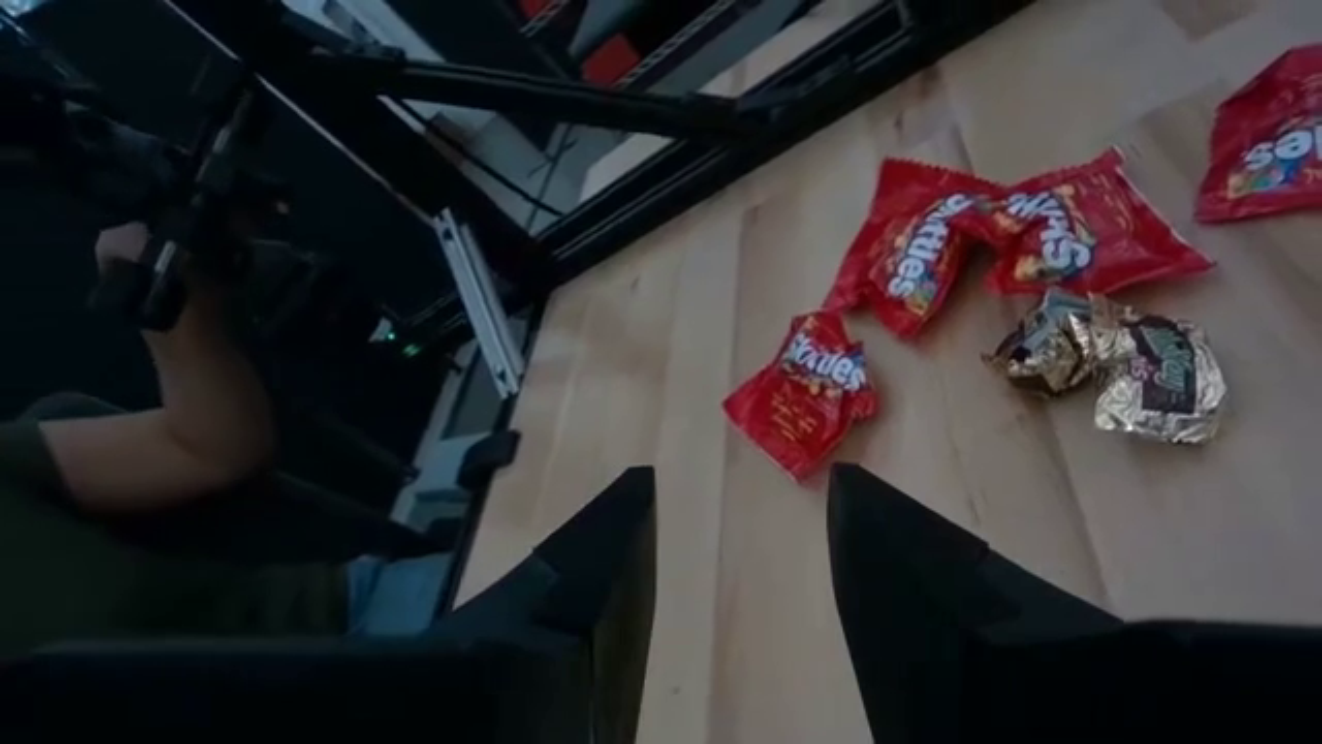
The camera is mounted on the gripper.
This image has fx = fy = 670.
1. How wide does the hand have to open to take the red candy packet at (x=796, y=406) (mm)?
63 millimeters
